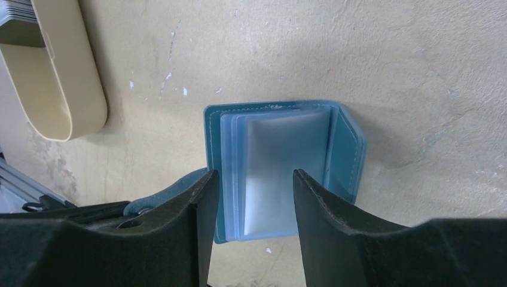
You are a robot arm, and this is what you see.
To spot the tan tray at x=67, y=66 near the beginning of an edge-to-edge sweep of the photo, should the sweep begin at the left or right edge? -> left
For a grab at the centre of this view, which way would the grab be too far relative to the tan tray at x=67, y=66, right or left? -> right
